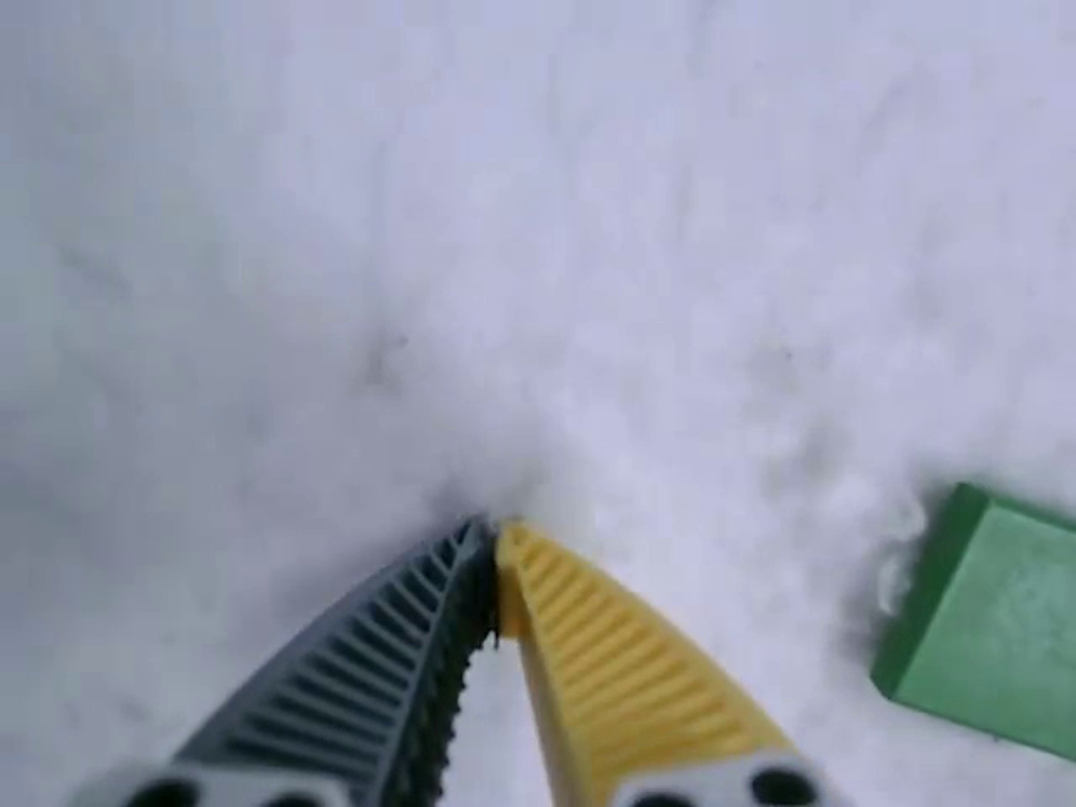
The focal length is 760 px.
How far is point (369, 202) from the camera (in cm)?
11.3
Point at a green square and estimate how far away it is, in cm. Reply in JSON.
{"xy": [992, 624], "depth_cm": 11.3}
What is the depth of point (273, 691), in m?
0.09
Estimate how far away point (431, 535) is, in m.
0.12
